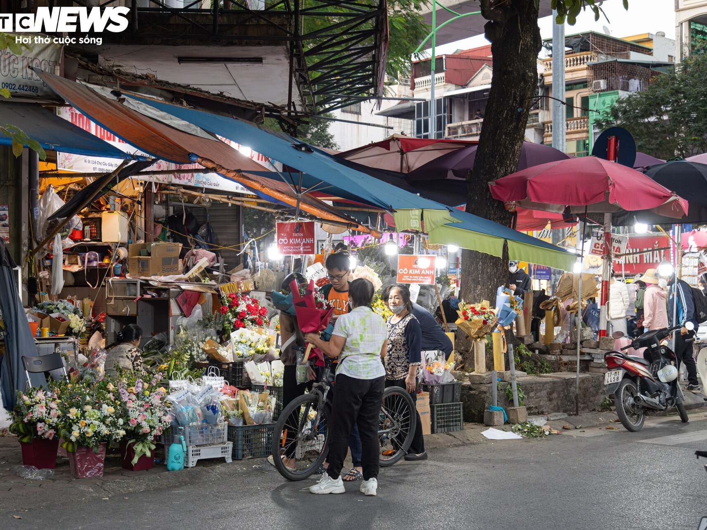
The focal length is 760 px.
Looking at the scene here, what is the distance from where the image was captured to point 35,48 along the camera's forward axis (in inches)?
342

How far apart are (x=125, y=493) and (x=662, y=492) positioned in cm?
456

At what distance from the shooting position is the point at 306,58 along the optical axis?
51.7ft

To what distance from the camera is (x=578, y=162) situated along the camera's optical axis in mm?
10755

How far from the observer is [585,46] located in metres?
44.4

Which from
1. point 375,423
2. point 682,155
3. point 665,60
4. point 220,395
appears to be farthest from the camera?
point 665,60

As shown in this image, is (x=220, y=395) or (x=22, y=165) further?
(x=22, y=165)

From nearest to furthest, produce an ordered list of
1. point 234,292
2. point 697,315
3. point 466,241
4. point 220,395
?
point 220,395
point 466,241
point 234,292
point 697,315

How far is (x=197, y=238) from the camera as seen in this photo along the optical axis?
1658 centimetres

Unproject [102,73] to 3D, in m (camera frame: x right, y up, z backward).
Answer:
(-3.20, 2.43, -9.74)

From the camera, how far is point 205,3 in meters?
14.5

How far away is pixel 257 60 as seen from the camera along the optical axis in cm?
1010

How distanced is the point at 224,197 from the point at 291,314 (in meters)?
7.21

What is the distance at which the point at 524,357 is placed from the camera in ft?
38.1

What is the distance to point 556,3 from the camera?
8470 millimetres

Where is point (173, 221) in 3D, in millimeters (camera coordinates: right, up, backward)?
(-3983, 966, -16883)

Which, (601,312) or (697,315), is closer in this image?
(601,312)

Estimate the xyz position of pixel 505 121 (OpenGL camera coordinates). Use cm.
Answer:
(230, 216, -1147)

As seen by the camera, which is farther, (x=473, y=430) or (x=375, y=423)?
(x=473, y=430)

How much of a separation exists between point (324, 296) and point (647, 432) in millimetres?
4915

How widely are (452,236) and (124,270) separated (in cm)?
707

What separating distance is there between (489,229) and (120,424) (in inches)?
211

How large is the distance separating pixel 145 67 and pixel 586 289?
7.72m
